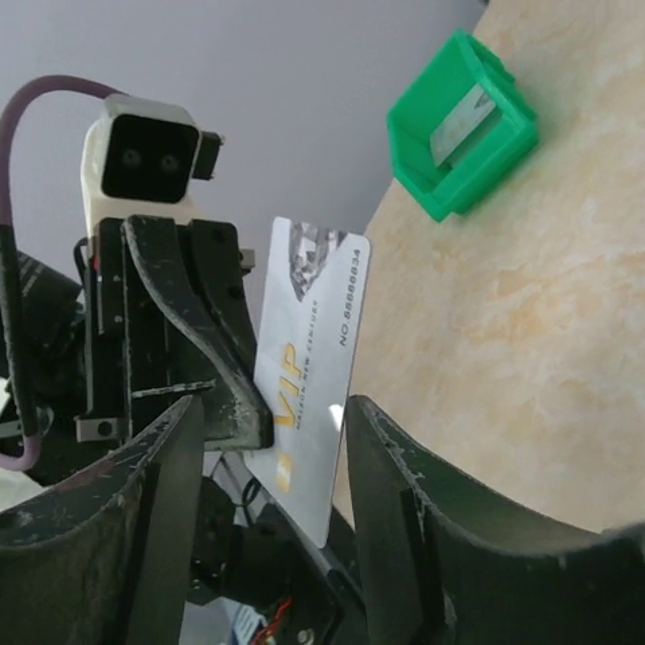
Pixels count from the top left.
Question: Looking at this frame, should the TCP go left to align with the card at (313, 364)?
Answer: No.

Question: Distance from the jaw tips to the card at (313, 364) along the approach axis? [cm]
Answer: 1.5 centimeters.

